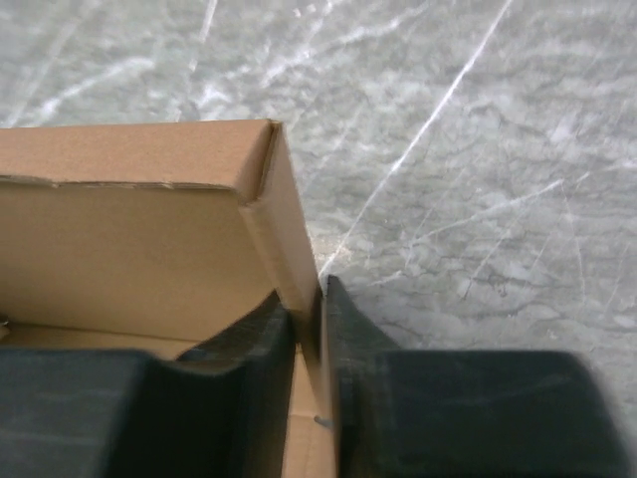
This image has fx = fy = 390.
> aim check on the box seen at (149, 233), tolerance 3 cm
no
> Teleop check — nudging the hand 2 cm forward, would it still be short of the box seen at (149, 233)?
no
